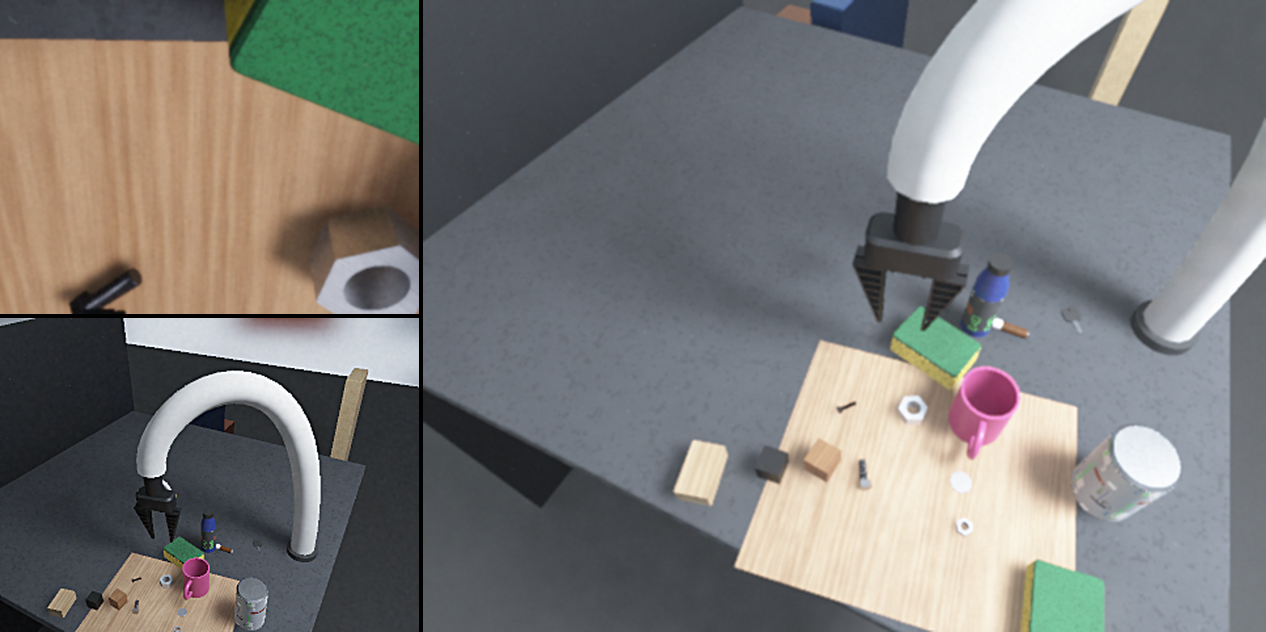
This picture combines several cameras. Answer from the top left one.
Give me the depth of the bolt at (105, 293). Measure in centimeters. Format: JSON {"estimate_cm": 21.7}
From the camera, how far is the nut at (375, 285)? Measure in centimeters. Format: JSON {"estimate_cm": 21.5}
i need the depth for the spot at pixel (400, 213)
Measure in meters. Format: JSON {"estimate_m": 0.206}
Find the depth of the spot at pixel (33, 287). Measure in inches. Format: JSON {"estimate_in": 8.8}
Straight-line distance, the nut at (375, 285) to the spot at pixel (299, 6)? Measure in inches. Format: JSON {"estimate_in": 4.8}
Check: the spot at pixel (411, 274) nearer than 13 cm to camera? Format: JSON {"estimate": false}
